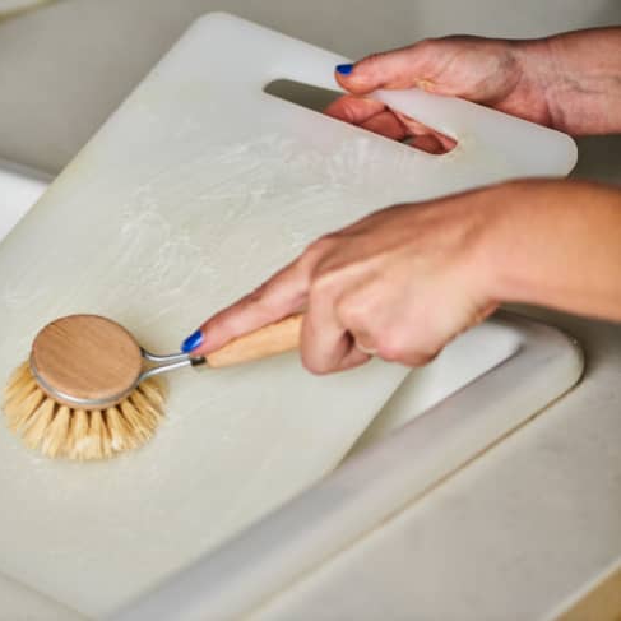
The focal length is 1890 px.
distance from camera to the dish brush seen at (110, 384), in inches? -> It's roughly 32.4 inches from the lens.
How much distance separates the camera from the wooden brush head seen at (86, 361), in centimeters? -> Its depth is about 83.4 centimeters.
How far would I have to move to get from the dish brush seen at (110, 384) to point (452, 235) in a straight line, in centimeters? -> Around 17.0 centimeters, point to point.
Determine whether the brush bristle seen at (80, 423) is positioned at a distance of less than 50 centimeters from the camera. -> no
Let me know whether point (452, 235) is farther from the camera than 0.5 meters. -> yes
